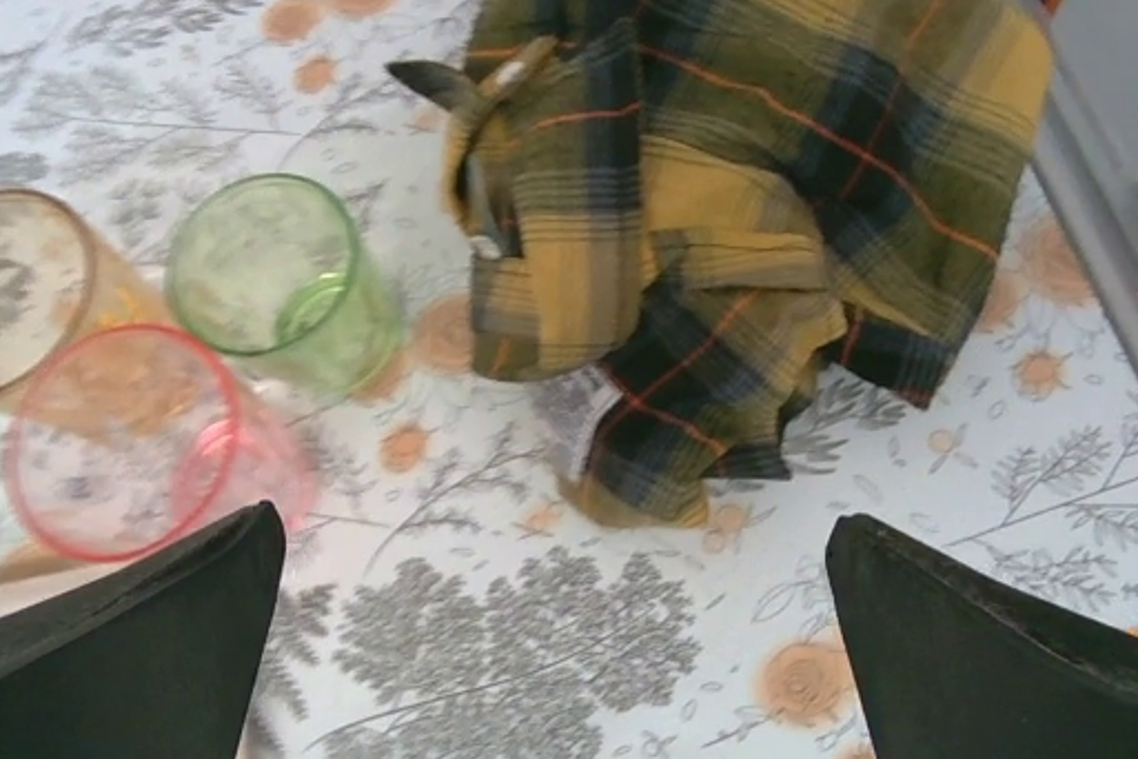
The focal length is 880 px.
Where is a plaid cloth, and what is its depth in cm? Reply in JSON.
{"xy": [744, 123], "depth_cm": 30.9}
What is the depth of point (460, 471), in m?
0.37
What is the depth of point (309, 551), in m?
0.37
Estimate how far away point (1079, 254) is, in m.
0.38
